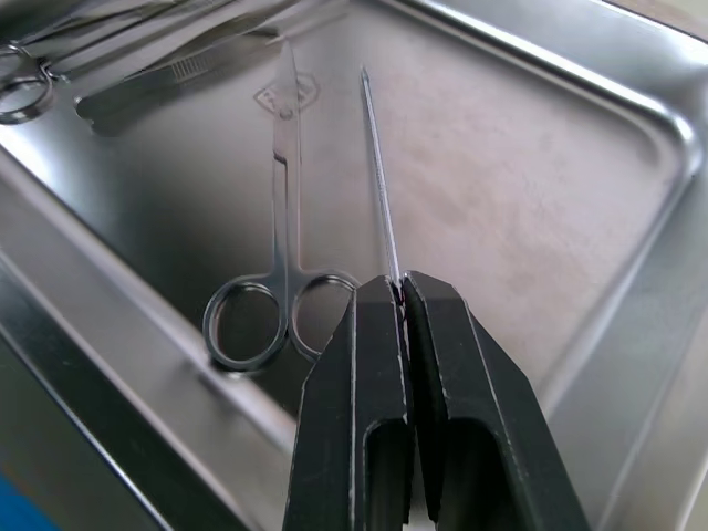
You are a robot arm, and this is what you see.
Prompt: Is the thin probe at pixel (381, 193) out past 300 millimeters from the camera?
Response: no

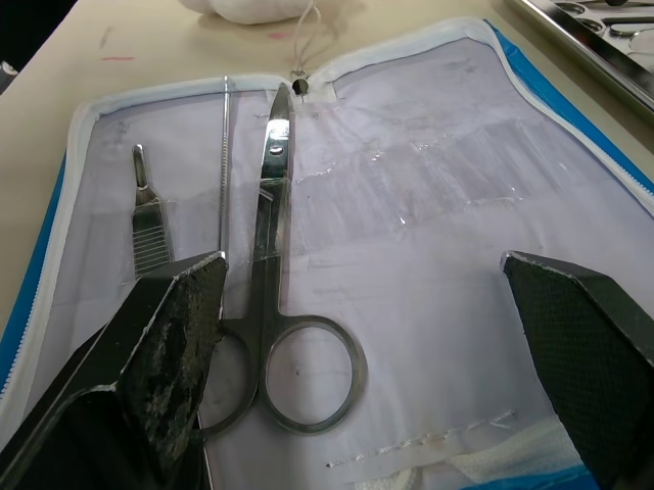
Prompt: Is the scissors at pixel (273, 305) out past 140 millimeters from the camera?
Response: no

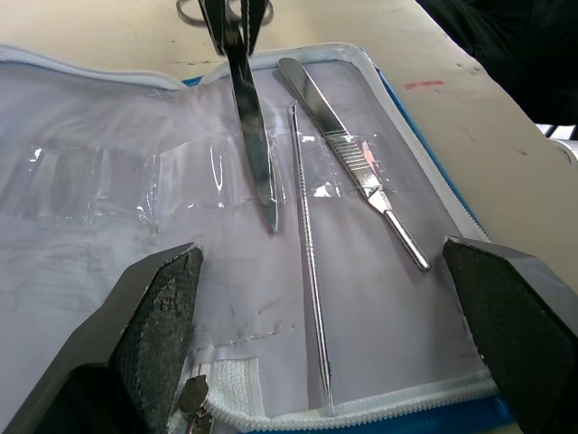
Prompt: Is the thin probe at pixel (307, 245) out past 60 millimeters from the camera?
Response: yes

